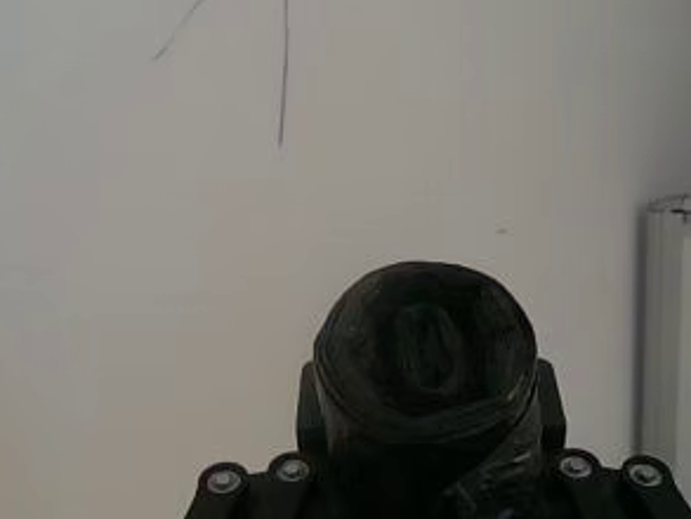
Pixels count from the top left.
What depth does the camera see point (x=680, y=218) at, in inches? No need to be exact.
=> Close to 33 inches.
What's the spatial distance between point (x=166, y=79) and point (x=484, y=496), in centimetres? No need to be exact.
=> That's roughly 31 centimetres.
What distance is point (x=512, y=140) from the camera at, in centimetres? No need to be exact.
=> About 64 centimetres.
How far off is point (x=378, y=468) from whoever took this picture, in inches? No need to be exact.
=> That's 6 inches.
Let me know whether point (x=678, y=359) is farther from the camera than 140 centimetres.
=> No
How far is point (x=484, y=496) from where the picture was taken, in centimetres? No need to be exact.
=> Somewhere near 15 centimetres.
